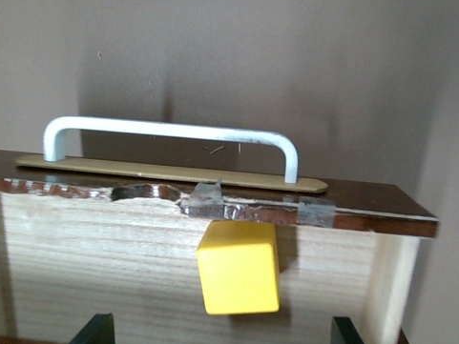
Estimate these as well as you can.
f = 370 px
**Question:** Say how far the tool tip is from the yellow block. Roughly is fine.
**Answer:** 7 cm.

**Question:** Where do I need to move, side to side and up and down, to be pointing at the white loop handle? Roughly is fine.
**Answer:** Left by 12 cm; up by 8 cm.

**Question:** what is distance of the white loop handle to the camera
Roughly is fine.
**Answer:** 24 cm.

